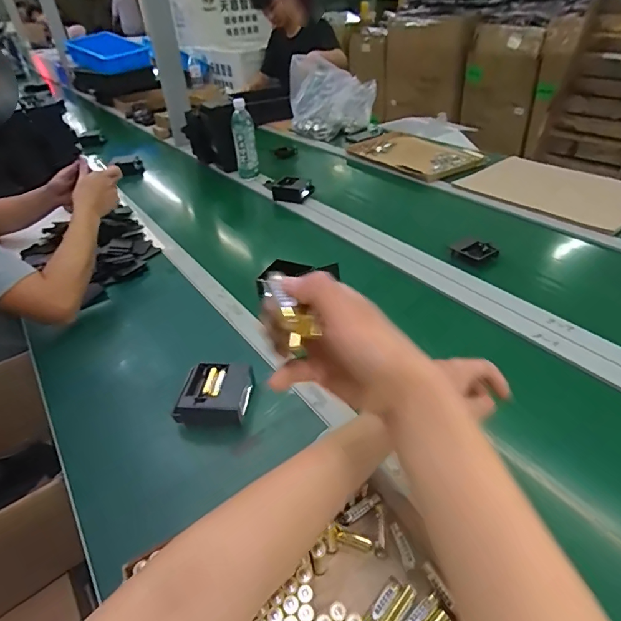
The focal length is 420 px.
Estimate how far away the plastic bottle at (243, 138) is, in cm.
124.4
